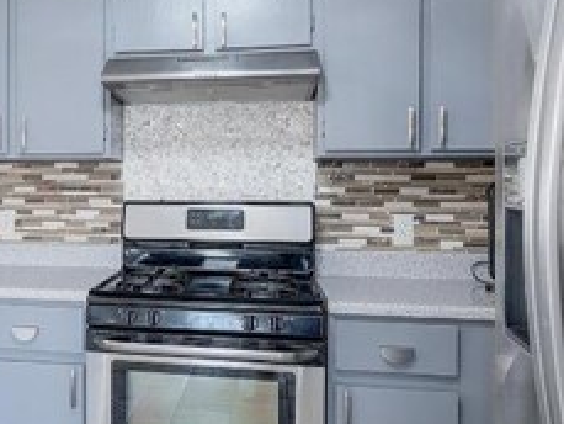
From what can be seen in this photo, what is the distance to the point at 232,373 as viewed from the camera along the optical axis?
2268mm

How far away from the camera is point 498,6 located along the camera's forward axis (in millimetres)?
1589

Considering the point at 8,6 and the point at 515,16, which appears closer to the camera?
the point at 515,16

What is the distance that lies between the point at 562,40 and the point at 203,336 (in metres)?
1.44

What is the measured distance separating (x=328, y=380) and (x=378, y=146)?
852 millimetres

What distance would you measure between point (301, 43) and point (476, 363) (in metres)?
1.20

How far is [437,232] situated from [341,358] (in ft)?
2.64

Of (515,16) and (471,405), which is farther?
(471,405)

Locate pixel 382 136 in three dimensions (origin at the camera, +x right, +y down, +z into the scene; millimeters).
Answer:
(319, -259, 2704)

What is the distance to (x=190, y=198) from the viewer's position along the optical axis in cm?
292

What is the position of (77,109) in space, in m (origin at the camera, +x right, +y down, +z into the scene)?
(-0.78, -0.39, 2.67)

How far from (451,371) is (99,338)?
1.07 meters

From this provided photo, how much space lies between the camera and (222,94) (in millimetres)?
2807

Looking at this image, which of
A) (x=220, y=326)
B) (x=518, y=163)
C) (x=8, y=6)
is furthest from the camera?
(x=8, y=6)

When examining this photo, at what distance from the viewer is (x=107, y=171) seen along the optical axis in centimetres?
293

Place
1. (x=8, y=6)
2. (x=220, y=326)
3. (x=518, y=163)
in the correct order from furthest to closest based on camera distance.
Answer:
(x=8, y=6), (x=220, y=326), (x=518, y=163)

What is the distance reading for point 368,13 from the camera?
8.83 feet

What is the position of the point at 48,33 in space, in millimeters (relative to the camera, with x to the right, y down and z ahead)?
(-893, -689, 2665)

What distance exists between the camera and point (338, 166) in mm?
2950

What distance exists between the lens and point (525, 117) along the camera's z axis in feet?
4.45

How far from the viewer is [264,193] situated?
2938 mm

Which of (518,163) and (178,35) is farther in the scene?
(178,35)

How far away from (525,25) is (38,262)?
2147 mm
